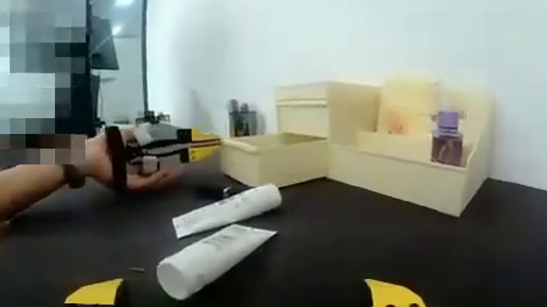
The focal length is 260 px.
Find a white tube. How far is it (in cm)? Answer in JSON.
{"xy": [199, 263], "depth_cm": 15.1}
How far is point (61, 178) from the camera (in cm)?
27.8
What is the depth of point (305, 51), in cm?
64.6
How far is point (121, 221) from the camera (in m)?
0.265
